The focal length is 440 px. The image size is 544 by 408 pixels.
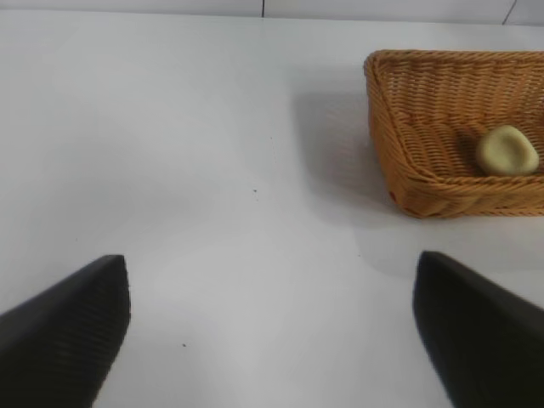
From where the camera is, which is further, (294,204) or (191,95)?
(191,95)

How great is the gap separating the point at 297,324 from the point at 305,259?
6.4 centimetres

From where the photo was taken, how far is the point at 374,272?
1.340ft

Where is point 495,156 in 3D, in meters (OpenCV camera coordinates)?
(0.234, -0.038, 0.473)

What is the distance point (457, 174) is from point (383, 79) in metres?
0.14

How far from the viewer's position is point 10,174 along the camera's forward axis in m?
0.45

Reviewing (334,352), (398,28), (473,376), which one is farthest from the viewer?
(398,28)

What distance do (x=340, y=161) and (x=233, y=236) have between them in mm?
158

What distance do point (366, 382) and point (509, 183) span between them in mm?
206

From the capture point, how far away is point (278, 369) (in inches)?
13.63

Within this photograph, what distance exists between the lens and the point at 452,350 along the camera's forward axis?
0.10 metres

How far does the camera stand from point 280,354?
35.4cm

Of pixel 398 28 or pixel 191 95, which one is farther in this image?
pixel 398 28

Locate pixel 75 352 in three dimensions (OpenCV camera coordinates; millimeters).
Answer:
(-43, 34, 94)

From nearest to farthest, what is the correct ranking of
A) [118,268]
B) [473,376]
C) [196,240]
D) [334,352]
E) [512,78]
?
[473,376], [118,268], [334,352], [196,240], [512,78]

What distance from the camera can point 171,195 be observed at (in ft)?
1.47

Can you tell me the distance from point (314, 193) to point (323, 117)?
4.87 inches

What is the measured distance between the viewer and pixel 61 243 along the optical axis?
15.84 inches

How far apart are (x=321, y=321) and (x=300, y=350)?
0.03m

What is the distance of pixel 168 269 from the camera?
15.51 inches

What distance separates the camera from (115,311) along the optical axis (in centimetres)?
11.3

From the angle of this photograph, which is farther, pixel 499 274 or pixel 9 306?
pixel 499 274

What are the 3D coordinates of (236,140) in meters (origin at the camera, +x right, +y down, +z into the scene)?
(-0.047, -0.060, 0.505)
